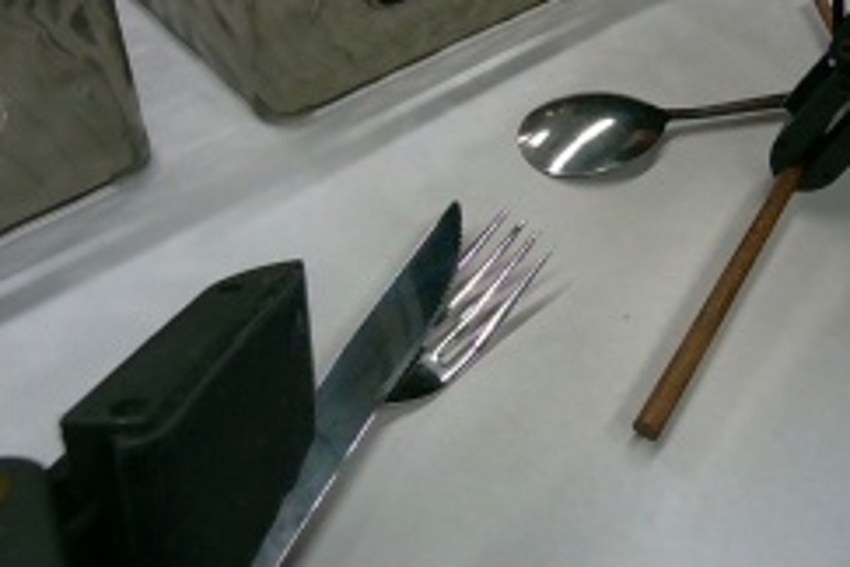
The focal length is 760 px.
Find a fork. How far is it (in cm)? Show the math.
Location: (494, 278)
Opposite edges: (444, 304), (494, 337)
Size in pixels = sqrt((494 - 444)**2 + (337 - 304)**2) = 60 px
Actual size ~ 1.6 cm
Depth = focal length * actual size / size in pixels = 760 * 1.6 / 60 = 20.3 cm
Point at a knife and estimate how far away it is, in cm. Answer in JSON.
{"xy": [383, 348], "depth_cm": 18.3}
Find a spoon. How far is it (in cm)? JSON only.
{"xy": [585, 131], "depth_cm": 25.8}
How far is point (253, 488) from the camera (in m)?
0.08
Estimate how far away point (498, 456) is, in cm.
18.0
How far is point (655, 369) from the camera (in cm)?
20.5
